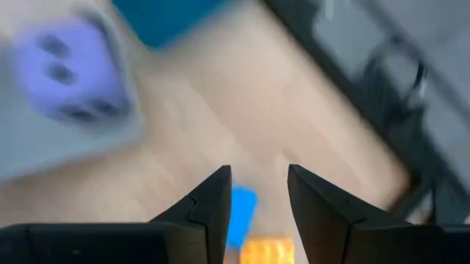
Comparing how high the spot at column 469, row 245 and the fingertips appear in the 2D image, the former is lower.
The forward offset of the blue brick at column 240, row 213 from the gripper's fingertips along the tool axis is 12 cm.
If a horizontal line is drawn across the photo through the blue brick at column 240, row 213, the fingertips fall above it.
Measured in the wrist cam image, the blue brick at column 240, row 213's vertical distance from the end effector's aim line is 12 cm down.
